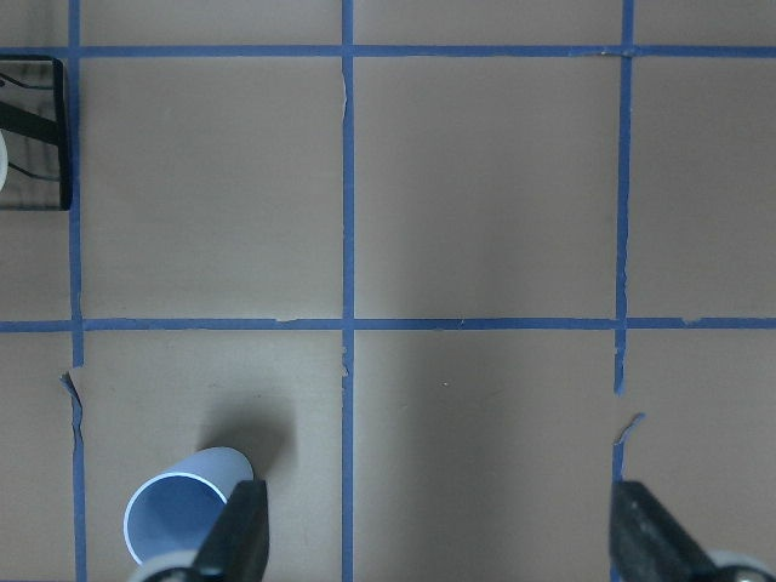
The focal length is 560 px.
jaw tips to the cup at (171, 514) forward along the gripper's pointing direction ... 278 mm
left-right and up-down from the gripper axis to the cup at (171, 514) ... Left 190 mm and down 152 mm
